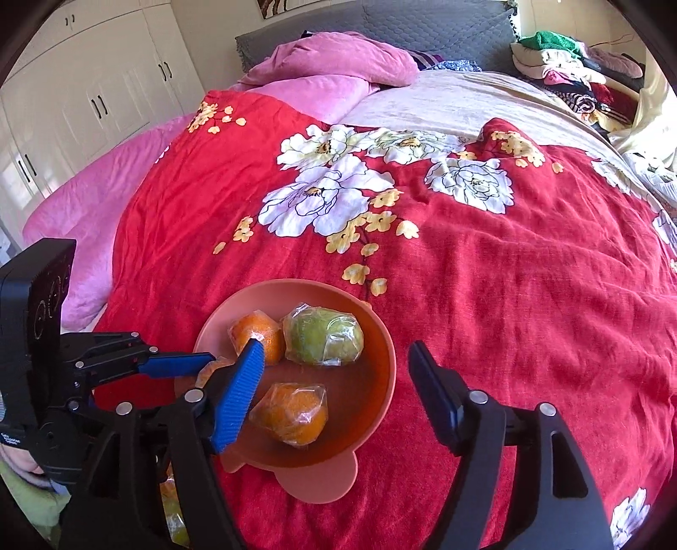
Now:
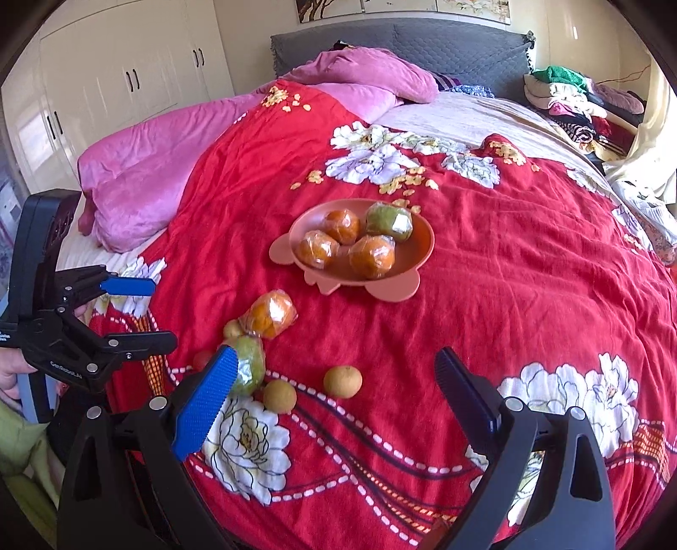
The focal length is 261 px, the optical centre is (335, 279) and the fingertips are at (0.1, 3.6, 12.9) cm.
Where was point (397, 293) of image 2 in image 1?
[323, 493]
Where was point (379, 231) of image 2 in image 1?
[302, 363]
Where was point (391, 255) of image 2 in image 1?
[316, 419]
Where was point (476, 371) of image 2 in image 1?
out of view
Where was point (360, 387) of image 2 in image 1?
out of view
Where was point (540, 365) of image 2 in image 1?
out of view
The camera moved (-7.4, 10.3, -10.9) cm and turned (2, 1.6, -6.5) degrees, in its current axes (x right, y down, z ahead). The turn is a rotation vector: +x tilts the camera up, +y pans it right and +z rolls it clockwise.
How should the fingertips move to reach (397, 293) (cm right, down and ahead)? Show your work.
In image 1: (323, 493)
Lens distortion: too large to triangulate
Estimated depth ≈ 20.8 cm
Right of the camera ≈ 5.1 cm
Down from the camera ≈ 1.2 cm
Offset = (right, down, depth) − fingertips = (5.1, 1.2, 20.8) − (0.1, 3.6, 12.9) = (5.0, -2.4, 7.9) cm
Between the fingers? no
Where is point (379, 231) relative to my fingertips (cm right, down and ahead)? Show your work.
In image 1: (302, 363)
Lens distortion: small
With the camera's turn undone = (302, 363) rotated by (-2, -1.6, 6.5) degrees = (284, 369)
Parallax in y = 369 − 231 = 138 px
Pixels from centre = 369 − 279 = 90 px
Depth = (focal length × move down − pixels from centre × move ahead) ÷ parallax = (261 × 10.3 − 90 × (-10.9)) ÷ 138 = (2688.3 − (-981)) ÷ 138 = 3669.3 ÷ 138 = 26.6 cm
Right of the camera ≈ 4.7 cm
Down from the camera ≈ -5.1 cm
Offset = (right, down, depth) − fingertips = (4.7, -5.1, 26.6) − (0.1, 3.6, 12.9) = (4.6, -8.7, 13.7) cm
Between the fingers? no
